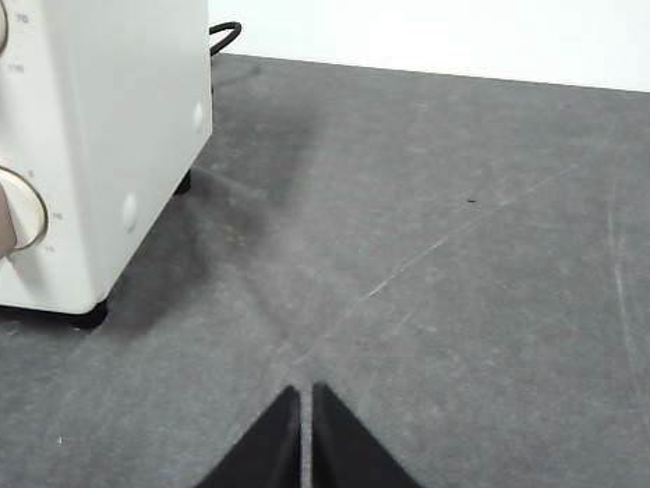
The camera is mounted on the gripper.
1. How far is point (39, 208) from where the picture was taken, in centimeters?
24.1 cm
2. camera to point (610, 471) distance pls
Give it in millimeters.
256 mm
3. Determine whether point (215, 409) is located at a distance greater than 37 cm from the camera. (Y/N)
N
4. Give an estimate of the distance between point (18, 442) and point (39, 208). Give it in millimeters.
93 mm
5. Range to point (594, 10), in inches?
24.6 in
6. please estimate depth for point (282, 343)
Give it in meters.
0.305 m
